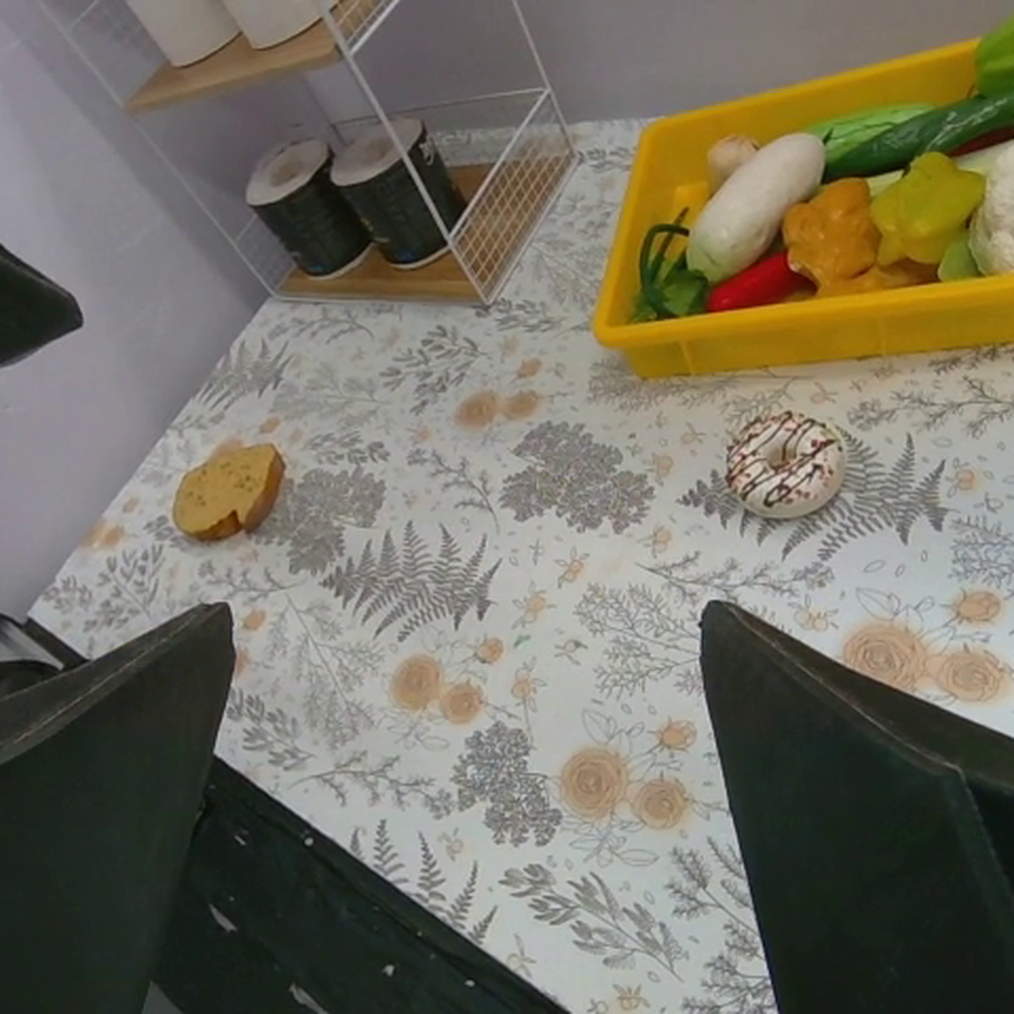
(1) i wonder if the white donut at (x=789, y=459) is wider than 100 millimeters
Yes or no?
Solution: No.
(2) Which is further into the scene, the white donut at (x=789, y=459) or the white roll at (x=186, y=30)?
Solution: Between the white donut at (x=789, y=459) and the white roll at (x=186, y=30), the object deeper in the scene is the white roll.
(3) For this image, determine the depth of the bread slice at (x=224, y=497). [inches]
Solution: The bread slice at (x=224, y=497) sits 29.0 inches from the camera.
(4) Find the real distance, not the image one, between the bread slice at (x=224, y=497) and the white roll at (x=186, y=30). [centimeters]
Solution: A straight line from the bread slice at (x=224, y=497) to the white roll at (x=186, y=30) would be 39.5 centimeters long.
